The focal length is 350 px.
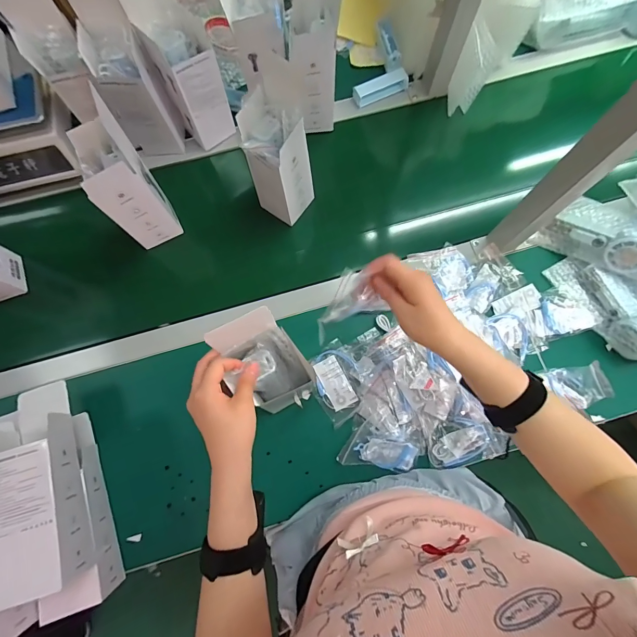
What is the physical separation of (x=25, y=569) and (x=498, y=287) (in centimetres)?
72.5

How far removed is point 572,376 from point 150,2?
2.617 feet

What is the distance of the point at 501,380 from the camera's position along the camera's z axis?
343 millimetres

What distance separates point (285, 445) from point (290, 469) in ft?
0.116

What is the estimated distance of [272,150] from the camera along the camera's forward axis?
1.541 ft

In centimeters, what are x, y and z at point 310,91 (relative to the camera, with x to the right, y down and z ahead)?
(-1.2, -36.8, 57.0)

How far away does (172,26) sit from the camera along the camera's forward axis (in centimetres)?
49.7

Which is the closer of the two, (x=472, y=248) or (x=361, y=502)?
(x=361, y=502)

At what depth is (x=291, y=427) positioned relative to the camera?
546 millimetres

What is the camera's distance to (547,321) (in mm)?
566

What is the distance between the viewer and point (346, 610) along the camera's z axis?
224mm

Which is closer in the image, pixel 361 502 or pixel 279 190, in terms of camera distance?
pixel 361 502

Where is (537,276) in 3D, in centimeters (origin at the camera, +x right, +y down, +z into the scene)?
(36.6, -7.1, 58.7)

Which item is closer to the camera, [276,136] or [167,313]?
[276,136]

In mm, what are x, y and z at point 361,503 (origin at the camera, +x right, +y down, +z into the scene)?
(52, 221, 419)

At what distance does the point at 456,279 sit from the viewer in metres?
0.577

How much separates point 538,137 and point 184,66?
1050 mm

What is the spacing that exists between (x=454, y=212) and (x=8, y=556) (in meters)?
1.205

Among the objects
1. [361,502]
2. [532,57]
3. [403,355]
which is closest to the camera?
[361,502]

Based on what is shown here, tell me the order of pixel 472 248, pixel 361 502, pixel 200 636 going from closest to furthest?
pixel 200 636, pixel 361 502, pixel 472 248

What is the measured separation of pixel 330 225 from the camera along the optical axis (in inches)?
43.32

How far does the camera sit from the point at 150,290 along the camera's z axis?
1093mm

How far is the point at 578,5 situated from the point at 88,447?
1120mm
